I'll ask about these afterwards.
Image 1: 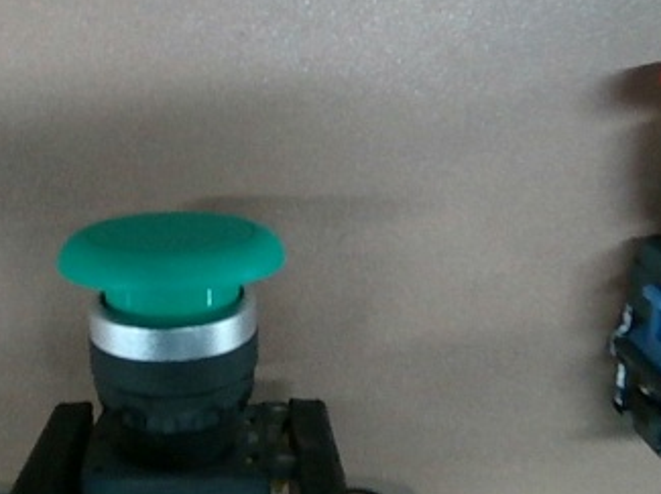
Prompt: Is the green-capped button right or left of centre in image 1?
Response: left

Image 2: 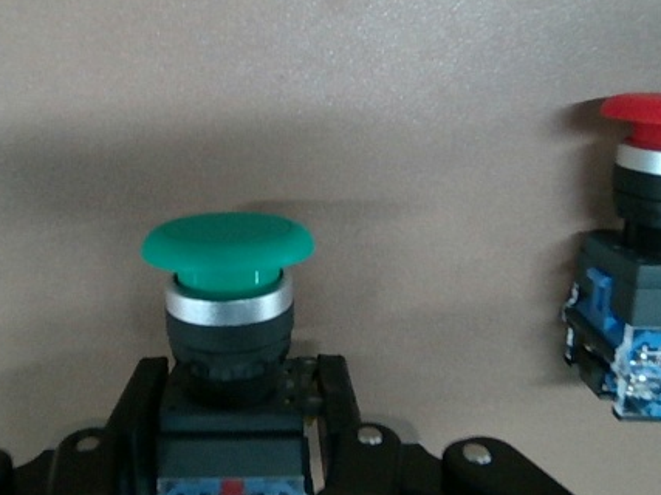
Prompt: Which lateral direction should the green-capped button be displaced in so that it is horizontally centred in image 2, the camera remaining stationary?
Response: right

